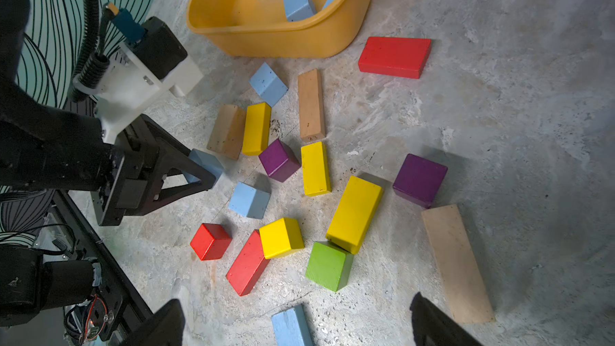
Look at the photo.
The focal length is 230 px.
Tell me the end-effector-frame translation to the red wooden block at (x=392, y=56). 9.6 cm to the right, 8.8 cm up, 19.0 cm forward.
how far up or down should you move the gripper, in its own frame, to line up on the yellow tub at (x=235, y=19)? 13.7 cm up.
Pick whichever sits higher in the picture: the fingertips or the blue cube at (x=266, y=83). The blue cube at (x=266, y=83).
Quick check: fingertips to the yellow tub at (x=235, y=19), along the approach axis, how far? Approximately 36.2 cm.
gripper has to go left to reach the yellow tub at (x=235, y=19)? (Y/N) Y.
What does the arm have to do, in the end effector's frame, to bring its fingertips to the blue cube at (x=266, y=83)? 3.1 cm to the left, 6.2 cm up, 22.7 cm forward.
